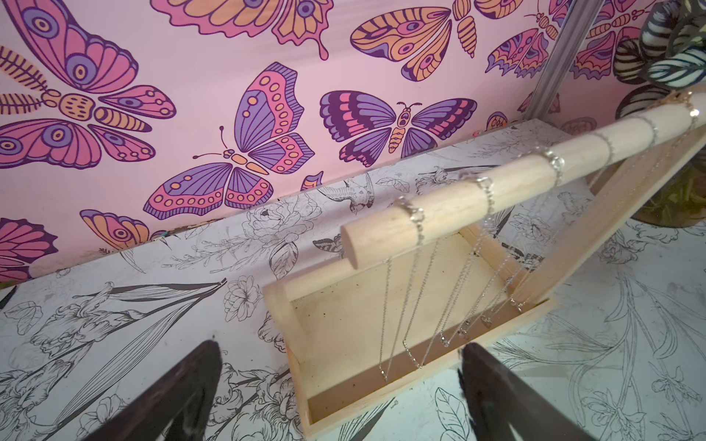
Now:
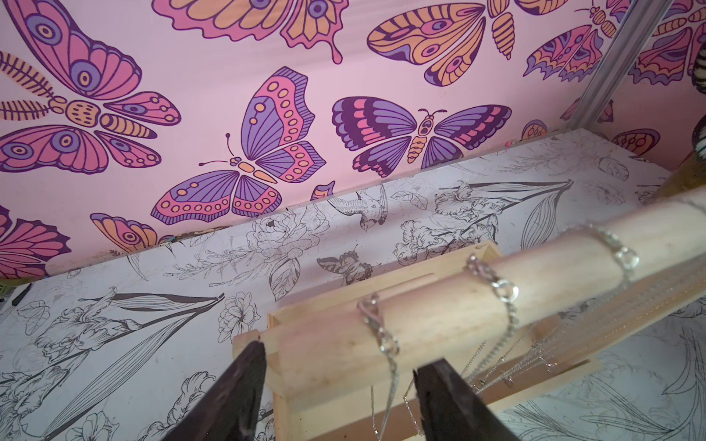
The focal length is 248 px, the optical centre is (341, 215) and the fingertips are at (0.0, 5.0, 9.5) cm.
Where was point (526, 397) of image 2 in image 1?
[502, 335]
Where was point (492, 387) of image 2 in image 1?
[474, 327]
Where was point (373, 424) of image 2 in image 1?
[378, 368]
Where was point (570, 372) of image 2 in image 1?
[534, 310]
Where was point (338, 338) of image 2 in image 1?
[384, 217]
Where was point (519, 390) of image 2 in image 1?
[494, 327]
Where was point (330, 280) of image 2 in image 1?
[327, 258]
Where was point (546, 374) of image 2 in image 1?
[516, 312]
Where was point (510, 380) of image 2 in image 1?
[489, 321]
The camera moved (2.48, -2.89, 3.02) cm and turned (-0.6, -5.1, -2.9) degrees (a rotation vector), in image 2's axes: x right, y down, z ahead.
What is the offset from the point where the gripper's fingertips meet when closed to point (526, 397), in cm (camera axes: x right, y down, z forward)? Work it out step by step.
Same point in image 1: (502, 335)
Lens distortion: small
Corrected for the turn = (502, 335) rotated by (0.6, 5.1, 2.9) degrees = (528, 348)
Parallax in y = 348 − 397 = -49 px
Pixels from centre = 348 − 215 = 133 px
Depth = (focal length × move down − pixels from centre × move ahead) ÷ parallax = (248 × (-2.89) − 133 × 3.02) ÷ (-49) = (-716.72 − 401.66) ÷ (-49) = -1118.38 ÷ (-49) = 22.8 cm
Right of the camera ≈ 17.1 cm
Down from the camera ≈ 15.7 cm
Offset = (right, down, depth) − fingertips = (17.1, 15.7, 22.8) − (0.0, 5.0, 9.5) = (17.1, 10.7, 13.3) cm
Would the fingertips close on that exact spot? no
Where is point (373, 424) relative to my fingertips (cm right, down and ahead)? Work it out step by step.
Same point in image 1: (378, 368)
Lens distortion: small
Corrected for the turn = (378, 368) rotated by (0.6, 5.1, 2.9) degrees = (393, 369)
Parallax in y = 369 − 424 = -55 px
Pixels from centre = 369 − 215 = 154 px
Depth = (focal length × move down − pixels from centre × move ahead) ÷ parallax = (248 × (-2.89) − 154 × 3.02) ÷ (-55) = (-716.72 − 465.08) ÷ (-55) = -1181.8 ÷ (-55) = 21.5 cm
Right of the camera ≈ 2.8 cm
Down from the camera ≈ 17.0 cm
Offset = (right, down, depth) − fingertips = (2.8, 17.0, 21.5) − (0.0, 5.0, 9.5) = (2.8, 12.0, 12.0) cm
Would the fingertips close on that exact spot? no
